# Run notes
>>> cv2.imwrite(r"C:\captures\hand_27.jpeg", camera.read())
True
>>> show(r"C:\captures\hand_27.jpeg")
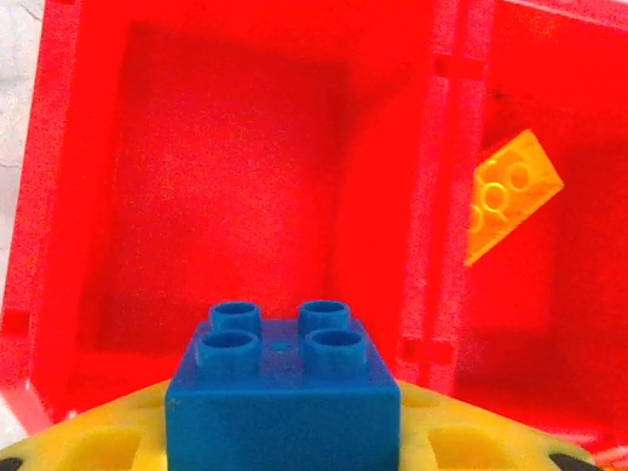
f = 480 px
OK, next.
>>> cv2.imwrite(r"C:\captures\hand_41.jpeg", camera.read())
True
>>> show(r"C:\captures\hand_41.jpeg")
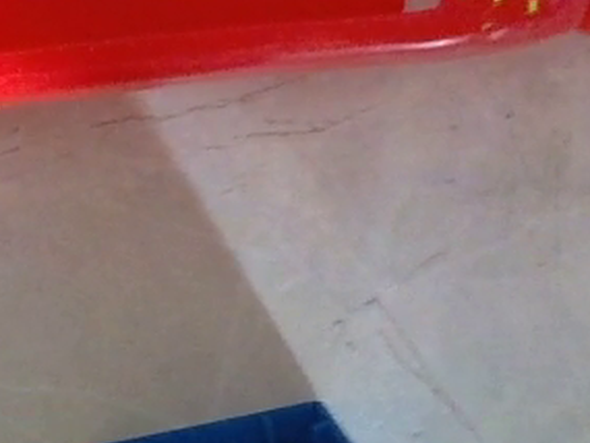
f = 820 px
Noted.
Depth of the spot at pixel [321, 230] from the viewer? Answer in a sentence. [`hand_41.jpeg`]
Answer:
The estimated depth of the spot at pixel [321, 230] from the camera is 10 cm.
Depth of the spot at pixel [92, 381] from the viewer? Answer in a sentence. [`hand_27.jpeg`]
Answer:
The distance between the lens and the spot at pixel [92, 381] is 17 cm.
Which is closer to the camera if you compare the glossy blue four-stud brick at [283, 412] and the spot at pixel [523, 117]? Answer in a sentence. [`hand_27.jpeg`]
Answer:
The glossy blue four-stud brick at [283, 412] and the spot at pixel [523, 117] differ in depth, and the closer of them is the glossy blue four-stud brick at [283, 412].
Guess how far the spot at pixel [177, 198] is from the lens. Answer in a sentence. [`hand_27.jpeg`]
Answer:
The camera is separated from the spot at pixel [177, 198] by 20 cm.
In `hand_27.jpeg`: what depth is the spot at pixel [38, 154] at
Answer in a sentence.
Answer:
The spot at pixel [38, 154] is at a depth of 12 cm.
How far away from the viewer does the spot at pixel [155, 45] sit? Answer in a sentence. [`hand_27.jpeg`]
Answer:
Seen from the camera, the spot at pixel [155, 45] lies at a depth of 20 cm.
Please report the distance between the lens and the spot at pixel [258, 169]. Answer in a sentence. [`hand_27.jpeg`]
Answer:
From the lens, the spot at pixel [258, 169] is about 21 cm away.
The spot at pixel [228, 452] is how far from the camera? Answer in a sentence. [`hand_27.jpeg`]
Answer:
The depth of the spot at pixel [228, 452] is 6 cm.
